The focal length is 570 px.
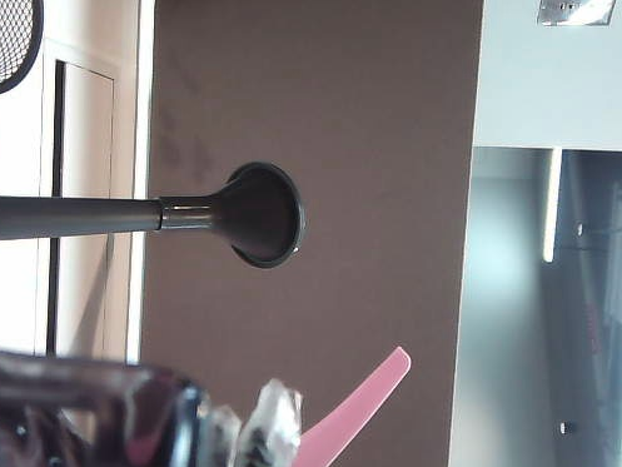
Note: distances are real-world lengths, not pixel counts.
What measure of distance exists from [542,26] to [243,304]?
1650mm

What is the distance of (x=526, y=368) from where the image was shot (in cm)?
403.6

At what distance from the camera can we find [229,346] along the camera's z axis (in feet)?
1.931

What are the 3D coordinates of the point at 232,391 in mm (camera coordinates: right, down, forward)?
(-82, 163, 592)

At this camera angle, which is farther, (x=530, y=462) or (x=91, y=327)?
(x=530, y=462)

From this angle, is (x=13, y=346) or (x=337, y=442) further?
(x=13, y=346)

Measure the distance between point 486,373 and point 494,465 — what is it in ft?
2.103

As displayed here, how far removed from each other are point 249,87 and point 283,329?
0.802ft

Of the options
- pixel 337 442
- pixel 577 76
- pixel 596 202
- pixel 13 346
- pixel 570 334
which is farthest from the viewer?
pixel 570 334

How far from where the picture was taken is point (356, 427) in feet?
1.287

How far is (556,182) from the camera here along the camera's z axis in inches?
153.00

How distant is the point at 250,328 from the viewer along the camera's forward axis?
22.89 inches

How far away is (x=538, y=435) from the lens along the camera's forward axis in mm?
4036

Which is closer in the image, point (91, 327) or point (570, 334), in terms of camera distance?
point (91, 327)

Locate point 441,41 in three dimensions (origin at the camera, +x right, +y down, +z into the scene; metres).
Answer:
(0.116, -0.171, 0.510)

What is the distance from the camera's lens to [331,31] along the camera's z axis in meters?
0.533

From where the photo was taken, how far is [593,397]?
3.615 m

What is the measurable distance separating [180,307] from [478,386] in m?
3.882

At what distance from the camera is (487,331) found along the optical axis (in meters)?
4.087

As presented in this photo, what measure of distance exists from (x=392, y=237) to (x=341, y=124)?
0.385 feet

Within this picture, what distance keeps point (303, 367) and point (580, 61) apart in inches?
65.32

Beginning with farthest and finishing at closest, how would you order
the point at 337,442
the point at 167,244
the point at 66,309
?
the point at 167,244 > the point at 66,309 > the point at 337,442

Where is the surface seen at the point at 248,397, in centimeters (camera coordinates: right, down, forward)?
(-6.4, 16.8, 58.8)
